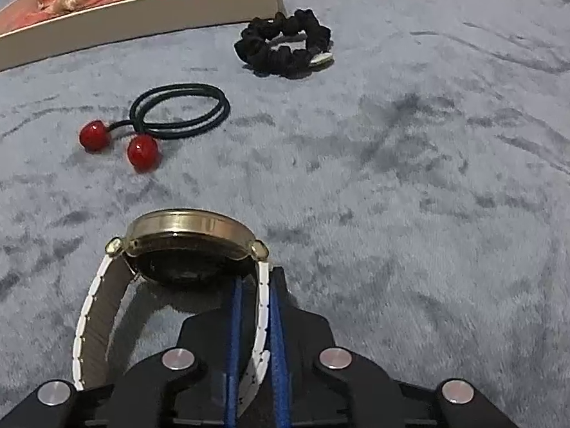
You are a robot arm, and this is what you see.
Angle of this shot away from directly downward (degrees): 41 degrees
